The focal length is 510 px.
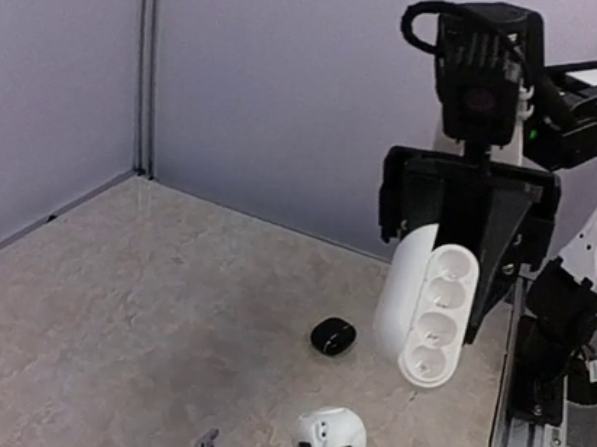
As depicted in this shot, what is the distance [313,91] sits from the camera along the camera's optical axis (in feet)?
2.643

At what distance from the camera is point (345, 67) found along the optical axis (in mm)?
766

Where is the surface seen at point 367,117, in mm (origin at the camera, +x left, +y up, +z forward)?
(-107, 166, 786)

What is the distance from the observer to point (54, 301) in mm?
604

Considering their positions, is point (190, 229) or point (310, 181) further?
point (310, 181)

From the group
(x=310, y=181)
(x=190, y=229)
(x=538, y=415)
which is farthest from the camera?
(x=310, y=181)

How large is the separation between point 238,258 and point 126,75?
41.9 centimetres

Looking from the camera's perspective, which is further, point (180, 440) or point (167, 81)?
point (167, 81)

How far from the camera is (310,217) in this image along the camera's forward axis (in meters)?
0.905

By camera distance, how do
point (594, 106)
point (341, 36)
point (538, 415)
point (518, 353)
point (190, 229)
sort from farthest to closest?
point (190, 229) → point (341, 36) → point (518, 353) → point (538, 415) → point (594, 106)

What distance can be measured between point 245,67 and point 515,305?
0.583 metres

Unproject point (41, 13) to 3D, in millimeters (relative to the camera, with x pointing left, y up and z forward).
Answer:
(388, 313, 658)

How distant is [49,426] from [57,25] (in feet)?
1.902

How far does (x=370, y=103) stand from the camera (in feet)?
2.537

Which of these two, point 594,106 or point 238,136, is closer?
point 594,106

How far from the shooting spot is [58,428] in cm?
44.2

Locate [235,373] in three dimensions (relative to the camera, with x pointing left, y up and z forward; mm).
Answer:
(70, -167, 548)

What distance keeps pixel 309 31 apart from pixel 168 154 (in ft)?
1.273

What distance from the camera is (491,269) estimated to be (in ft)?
0.729

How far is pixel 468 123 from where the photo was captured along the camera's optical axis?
228mm

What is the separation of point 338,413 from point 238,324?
531 mm

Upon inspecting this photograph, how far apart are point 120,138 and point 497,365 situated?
0.759 metres

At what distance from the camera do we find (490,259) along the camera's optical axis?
0.735 feet
